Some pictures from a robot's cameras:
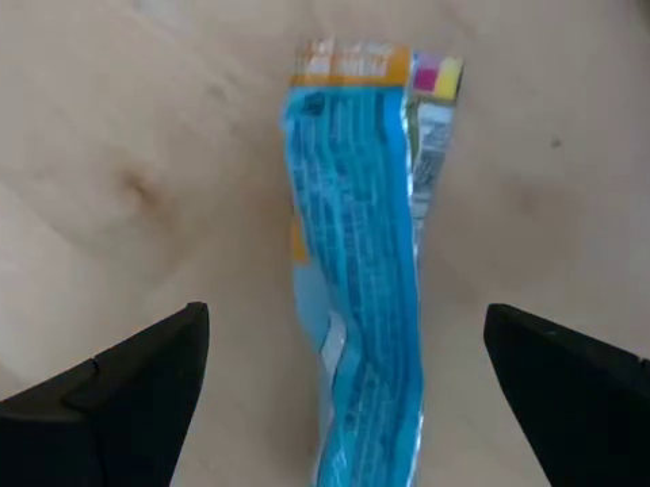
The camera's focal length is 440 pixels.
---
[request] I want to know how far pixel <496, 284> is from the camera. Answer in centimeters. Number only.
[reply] 11.8
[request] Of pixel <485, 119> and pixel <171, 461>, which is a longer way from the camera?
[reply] pixel <485, 119>
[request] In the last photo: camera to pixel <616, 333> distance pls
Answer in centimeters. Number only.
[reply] 12.2
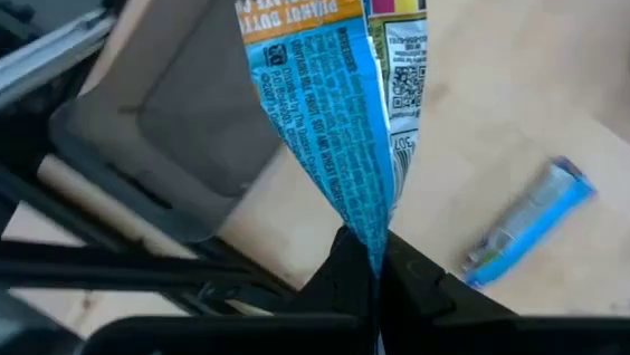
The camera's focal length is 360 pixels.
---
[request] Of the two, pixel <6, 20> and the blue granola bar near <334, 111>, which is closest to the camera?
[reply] blue granola bar near <334, 111>
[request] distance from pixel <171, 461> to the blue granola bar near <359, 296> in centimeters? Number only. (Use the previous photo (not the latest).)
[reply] 5.0
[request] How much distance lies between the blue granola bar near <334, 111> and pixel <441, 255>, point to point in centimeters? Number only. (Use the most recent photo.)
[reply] 28.7
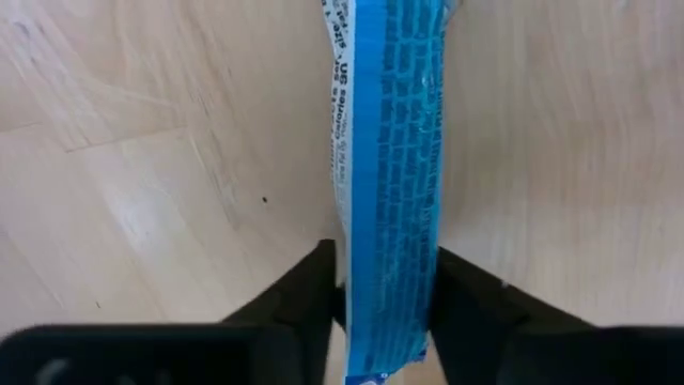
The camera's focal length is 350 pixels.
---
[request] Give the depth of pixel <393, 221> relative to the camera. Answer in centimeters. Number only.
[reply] 7.4
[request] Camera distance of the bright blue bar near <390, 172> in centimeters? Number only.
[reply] 7.1
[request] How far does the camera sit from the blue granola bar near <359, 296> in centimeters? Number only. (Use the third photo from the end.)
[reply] 9.8
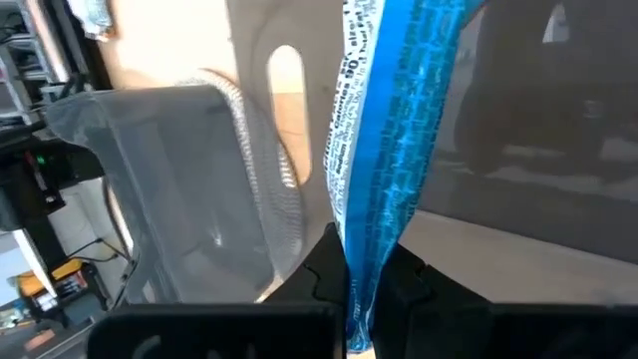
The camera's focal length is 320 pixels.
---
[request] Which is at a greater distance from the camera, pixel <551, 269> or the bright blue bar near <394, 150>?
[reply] pixel <551, 269>
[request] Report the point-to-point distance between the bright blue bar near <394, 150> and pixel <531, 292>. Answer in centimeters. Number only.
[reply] 14.5
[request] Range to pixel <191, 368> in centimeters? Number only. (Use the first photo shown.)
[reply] 9.1
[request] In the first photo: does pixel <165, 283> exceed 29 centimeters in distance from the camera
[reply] no
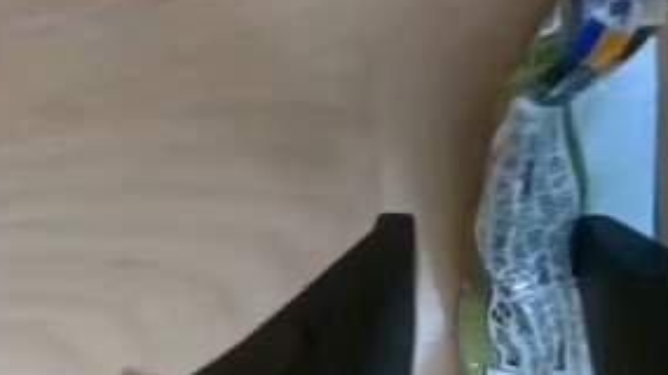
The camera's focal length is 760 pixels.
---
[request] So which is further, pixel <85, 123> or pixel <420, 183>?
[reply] pixel <420, 183>
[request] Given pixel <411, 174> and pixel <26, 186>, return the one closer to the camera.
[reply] pixel <26, 186>
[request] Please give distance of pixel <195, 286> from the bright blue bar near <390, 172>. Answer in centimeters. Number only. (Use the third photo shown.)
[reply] 10.2
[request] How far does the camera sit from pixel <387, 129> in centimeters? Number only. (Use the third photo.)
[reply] 6.8
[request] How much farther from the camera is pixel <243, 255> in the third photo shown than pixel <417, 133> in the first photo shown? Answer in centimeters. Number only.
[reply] 2.1
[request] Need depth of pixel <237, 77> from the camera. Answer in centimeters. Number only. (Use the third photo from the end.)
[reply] 9.6
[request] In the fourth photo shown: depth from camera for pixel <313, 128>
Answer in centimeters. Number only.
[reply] 20.7
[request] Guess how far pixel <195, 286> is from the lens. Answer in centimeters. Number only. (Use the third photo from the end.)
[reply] 13.5
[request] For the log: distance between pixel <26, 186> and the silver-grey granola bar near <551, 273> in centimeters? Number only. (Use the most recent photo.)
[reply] 7.3
